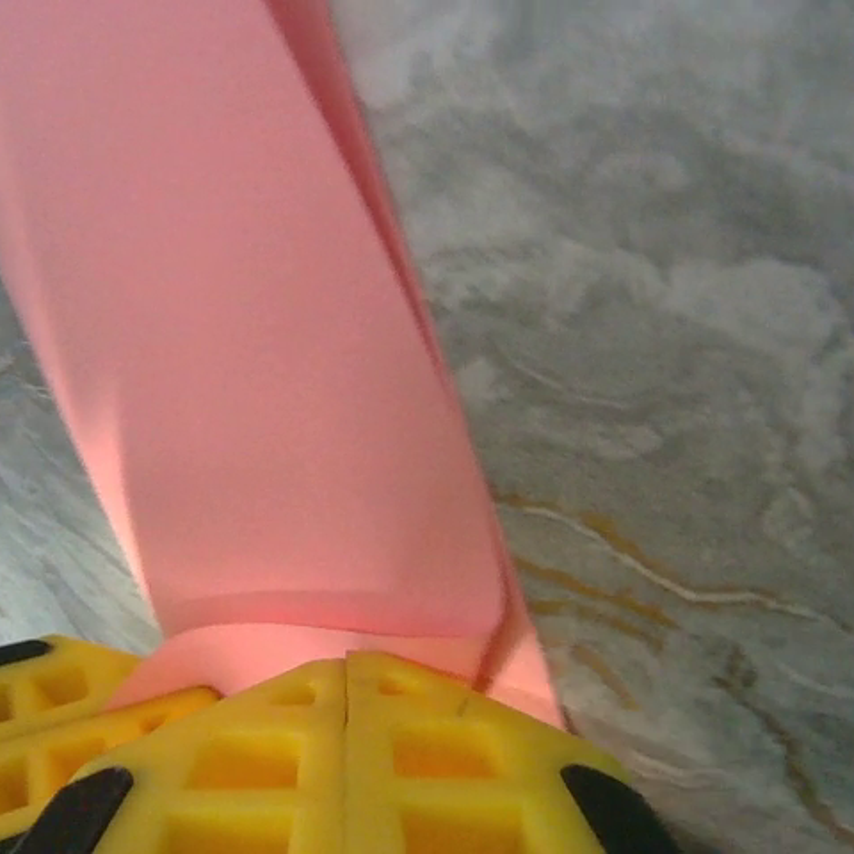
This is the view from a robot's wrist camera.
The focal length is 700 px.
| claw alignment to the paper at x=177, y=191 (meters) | left 0.025, then up 0.060 |
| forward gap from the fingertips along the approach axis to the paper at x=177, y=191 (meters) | 0.038 |
